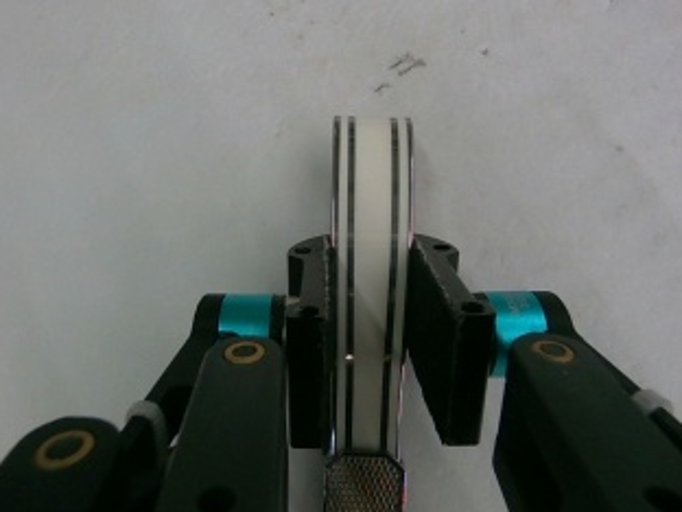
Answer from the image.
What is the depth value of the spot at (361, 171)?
85 mm
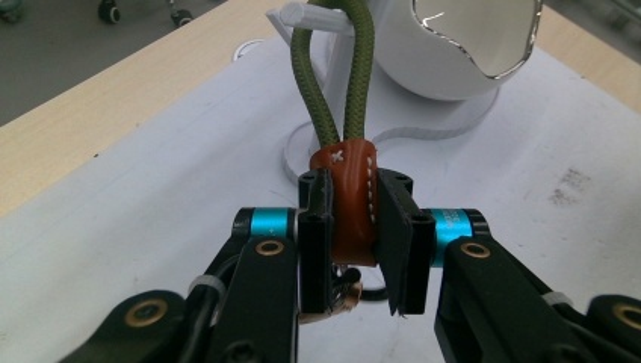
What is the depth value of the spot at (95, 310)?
198 mm
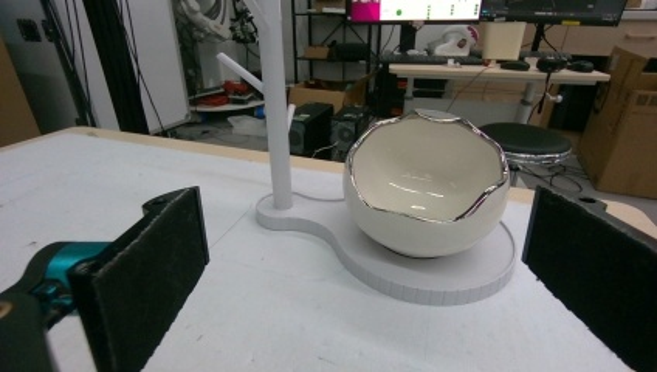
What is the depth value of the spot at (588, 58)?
1931 mm
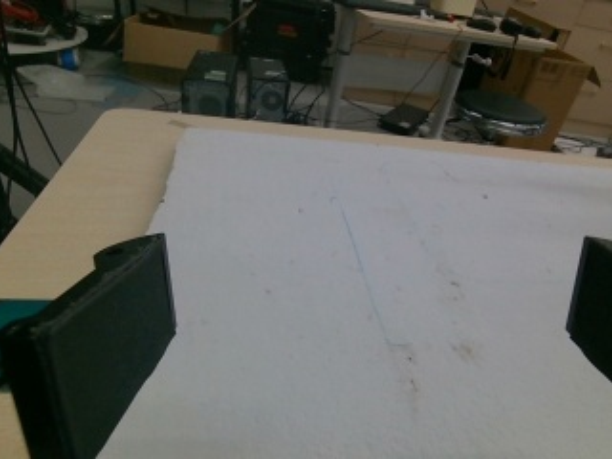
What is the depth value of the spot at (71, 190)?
333 mm
